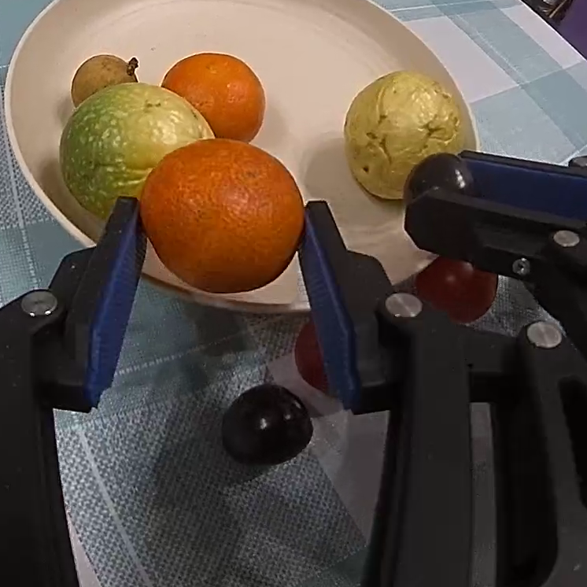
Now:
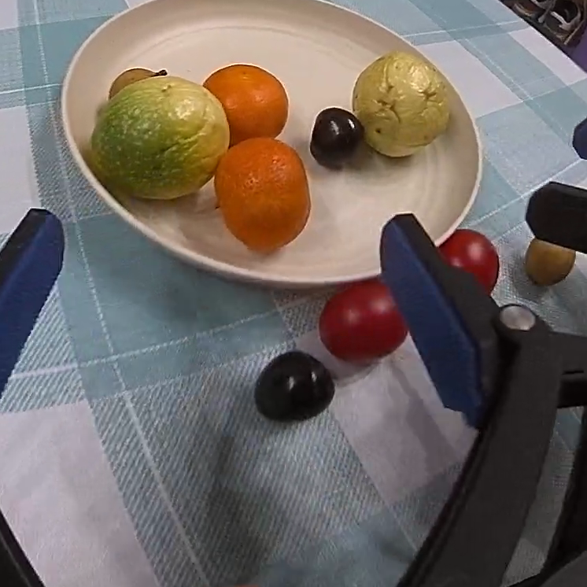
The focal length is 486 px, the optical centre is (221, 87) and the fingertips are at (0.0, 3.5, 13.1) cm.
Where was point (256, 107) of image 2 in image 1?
[229, 107]
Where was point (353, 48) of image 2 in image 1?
[336, 23]
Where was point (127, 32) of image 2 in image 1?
[87, 5]
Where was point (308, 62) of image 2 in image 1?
[286, 38]
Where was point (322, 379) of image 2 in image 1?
[298, 418]
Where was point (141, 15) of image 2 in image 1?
out of view
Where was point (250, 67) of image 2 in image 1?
[222, 56]
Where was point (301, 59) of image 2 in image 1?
[279, 34]
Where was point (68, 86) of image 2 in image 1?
[15, 66]
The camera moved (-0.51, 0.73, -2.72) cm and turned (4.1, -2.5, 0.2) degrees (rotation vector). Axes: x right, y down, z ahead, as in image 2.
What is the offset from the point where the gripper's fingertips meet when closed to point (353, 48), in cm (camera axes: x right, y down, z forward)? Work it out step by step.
In image 1: (336, 23)
Lens distortion: small
With the camera's turn undone = (336, 23) rotated by (-4.1, 2.5, -0.2) degrees = (358, 57)
Parallax in y = 57 - 48 = 9 px, too small to triangulate
Depth ~ 28.5 cm
Right of the camera ~ 8.0 cm
Down from the camera ~ -2.4 cm
Offset = (right, down, depth) - fingertips = (8.0, -2.4, 28.5) - (0.0, 3.5, 13.1) = (8.0, -5.9, 15.4) cm
Between the fingers? no
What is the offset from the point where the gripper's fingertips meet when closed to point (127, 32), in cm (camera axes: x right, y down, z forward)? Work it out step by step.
In image 1: (87, 5)
Lens distortion: too large to triangulate
Depth ~ 25.6 cm
Right of the camera = (x - centre x) * depth / focal length = (127 - 221) * 25.6 / 486 = -5.0 cm
Down from the camera = (y - centre y) * depth / focal length = (32 - 87) * 25.6 / 486 = -2.9 cm
Offset = (right, down, depth) - fingertips = (-5.0, -2.9, 25.6) - (0.0, 3.5, 13.1) = (-5.0, -6.4, 12.5) cm
Between the fingers? no
